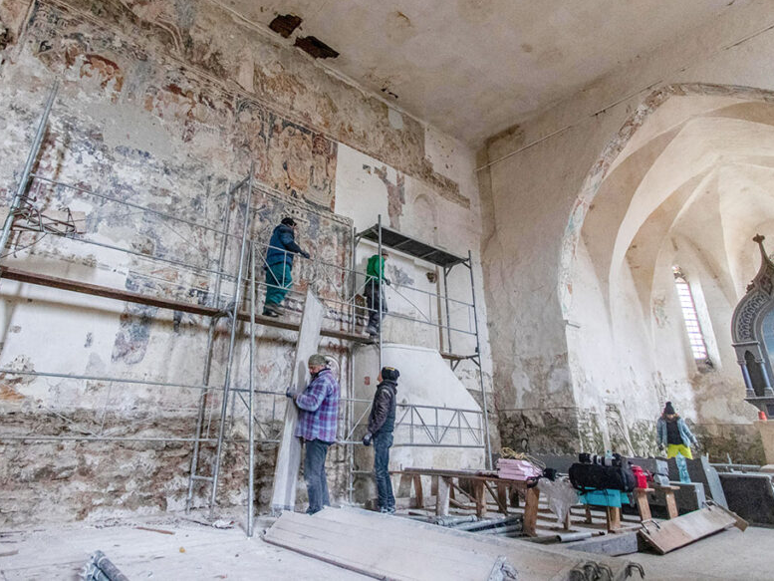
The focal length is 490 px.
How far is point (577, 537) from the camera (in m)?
4.184
